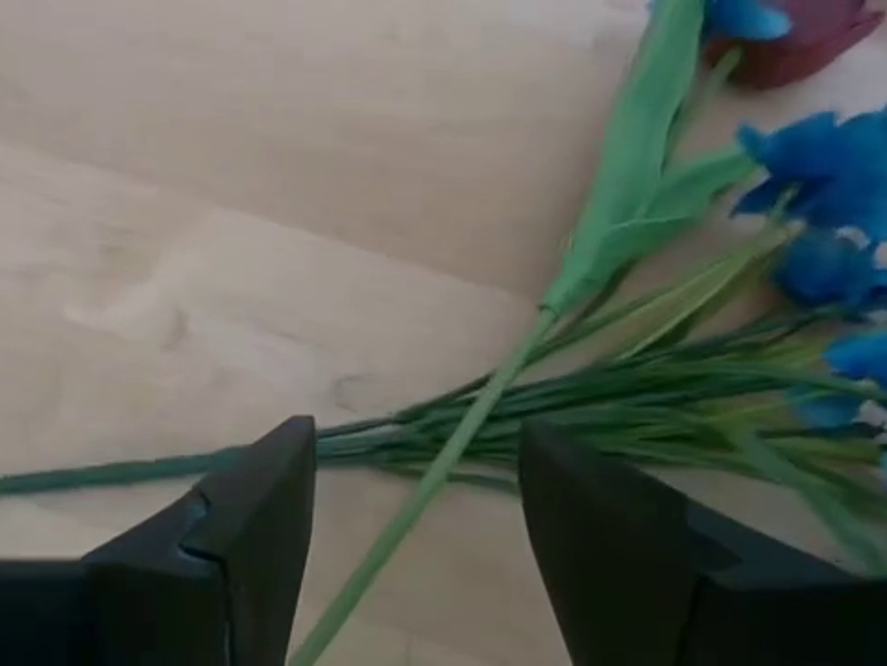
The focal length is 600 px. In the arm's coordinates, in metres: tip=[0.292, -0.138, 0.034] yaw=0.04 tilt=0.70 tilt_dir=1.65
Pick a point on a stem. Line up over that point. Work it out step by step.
Stem: pixel (328, 628)
Going straight down, the gripper lands at: (414, 469)
Offset right in the picture ~ -0.022 m
Offset up in the picture ~ -0.037 m
Picture right, in the arm's axes = (cos(yaw), sin(yaw)) = (cos(0.04), sin(0.04)) = (0.999, 0.040)
Picture up, in the arm's axes = (-sin(yaw), cos(yaw)) = (-0.040, 0.999)
Move = offset right * picture right + offset up * picture up = -0.022 * (0.999, 0.040) + (-0.037) * (-0.040, 0.999) = (-0.020, -0.038) m
Target = tip + move = (0.292, -0.138) + (-0.020, -0.038) = (0.272, -0.176) m
Length of the move = sqrt((-0.020)**2 + (-0.038)**2) = 0.043 m
Already lined up (within 0.02 m)? 0.043 >= 0.02, so no
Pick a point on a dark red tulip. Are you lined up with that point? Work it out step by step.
Dark red tulip: pixel (819, 47)
Going straight down, the gripper lands at: (414, 469)
Offset right in the picture ~ 0.126 m
Offset up in the picture ~ 0.125 m
Picture right, in the arm's axes = (cos(yaw), sin(yaw)) = (cos(0.04), sin(0.04)) = (0.999, 0.040)
Picture up, in the arm's axes = (-sin(yaw), cos(yaw)) = (-0.040, 0.999)
Move = offset right * picture right + offset up * picture up = 0.126 * (0.999, 0.040) + 0.125 * (-0.040, 0.999) = (0.121, 0.130) m
Target = tip + move = (0.292, -0.138) + (0.121, 0.130) = (0.413, -0.008) m
Length of the move = sqrt(0.121**2 + 0.130**2) = 0.178 m
Lined up (within 0.02 m)? 0.178 >= 0.02, so no
